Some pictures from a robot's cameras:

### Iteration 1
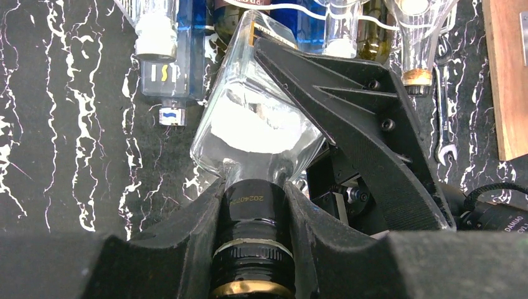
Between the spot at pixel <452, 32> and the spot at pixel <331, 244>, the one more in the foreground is the spot at pixel <331, 244>.
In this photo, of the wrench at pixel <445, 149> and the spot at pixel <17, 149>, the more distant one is the wrench at pixel <445, 149>.
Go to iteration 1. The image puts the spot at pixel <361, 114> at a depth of 14.6 cm.

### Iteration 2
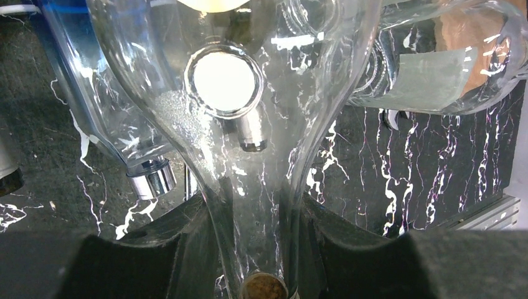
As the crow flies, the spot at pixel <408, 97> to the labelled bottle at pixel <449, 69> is 4.0 cm.
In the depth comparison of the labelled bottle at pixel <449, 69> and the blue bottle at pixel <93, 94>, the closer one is the blue bottle.

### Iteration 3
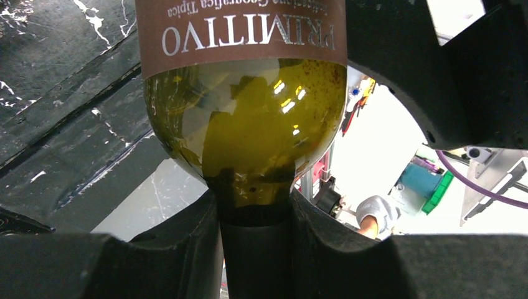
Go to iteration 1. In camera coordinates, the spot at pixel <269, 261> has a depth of 9.2 cm.
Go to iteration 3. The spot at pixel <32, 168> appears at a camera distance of 23.9 cm.
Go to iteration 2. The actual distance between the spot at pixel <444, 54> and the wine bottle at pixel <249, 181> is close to 20.7 cm.
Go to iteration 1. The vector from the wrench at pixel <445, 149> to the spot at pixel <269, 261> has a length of 53.7 cm.
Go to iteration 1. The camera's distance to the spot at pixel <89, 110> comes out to 36.1 cm.
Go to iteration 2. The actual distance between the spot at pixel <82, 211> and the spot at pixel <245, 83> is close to 22.8 cm.
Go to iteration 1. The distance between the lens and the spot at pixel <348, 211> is 17.4 cm.
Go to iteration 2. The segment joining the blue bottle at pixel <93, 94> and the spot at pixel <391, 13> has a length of 20.9 cm.
